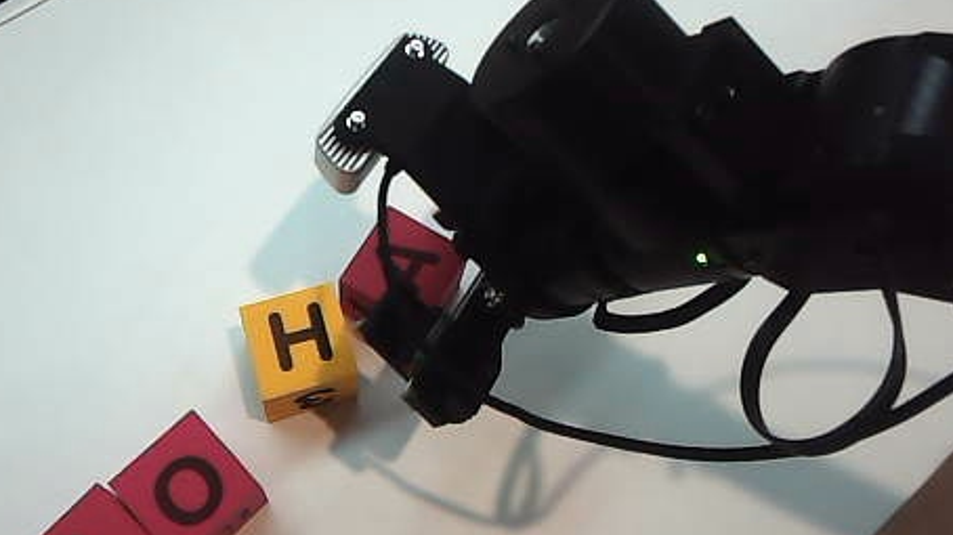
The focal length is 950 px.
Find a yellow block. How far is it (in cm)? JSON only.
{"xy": [301, 347], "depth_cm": 47.8}
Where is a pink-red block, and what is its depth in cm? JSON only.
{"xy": [427, 257], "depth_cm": 47.2}
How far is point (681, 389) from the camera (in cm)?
52.7
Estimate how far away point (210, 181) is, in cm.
57.0
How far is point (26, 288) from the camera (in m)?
0.538
